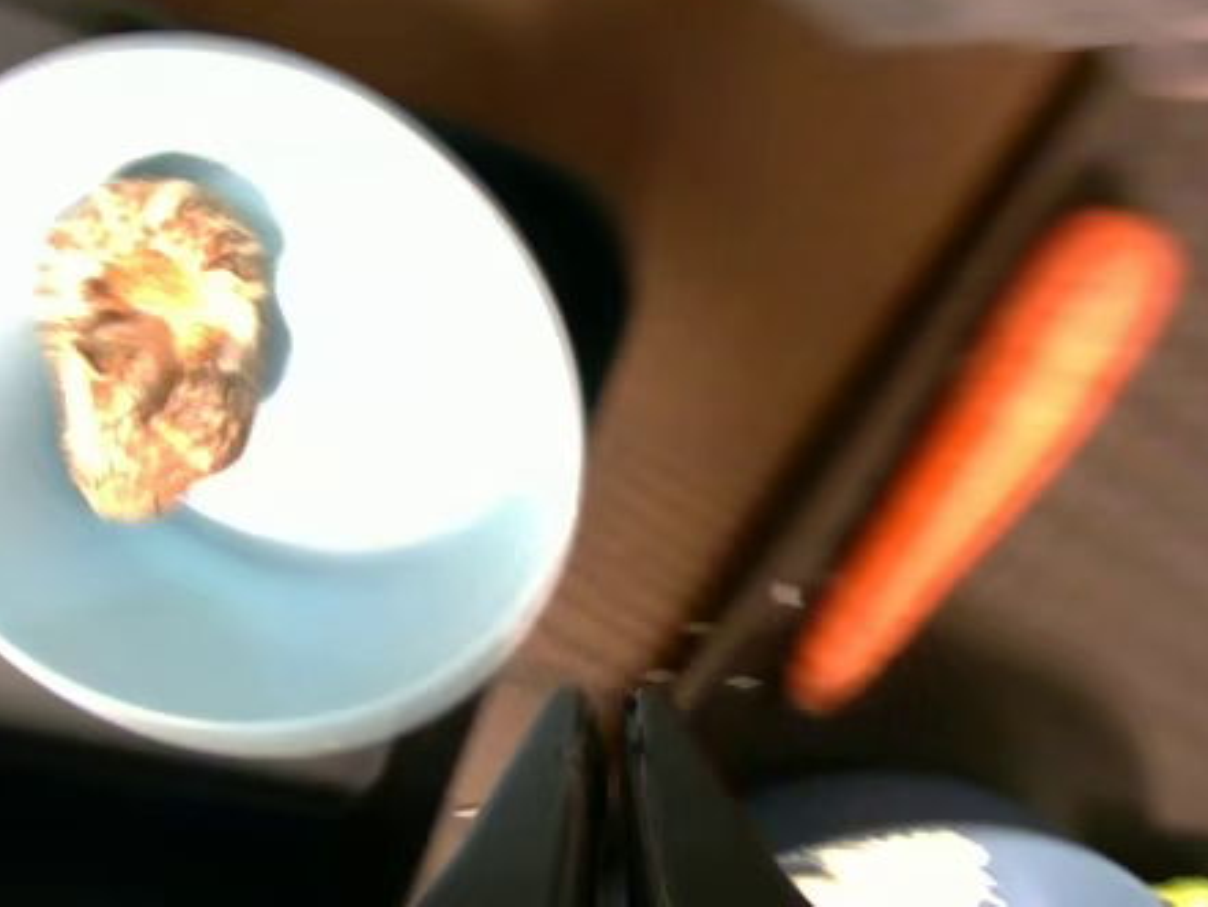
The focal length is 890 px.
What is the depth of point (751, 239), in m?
0.205
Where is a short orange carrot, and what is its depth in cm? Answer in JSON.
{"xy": [1086, 305], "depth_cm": 19.2}
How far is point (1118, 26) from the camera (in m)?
0.202
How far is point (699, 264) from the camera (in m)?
0.205
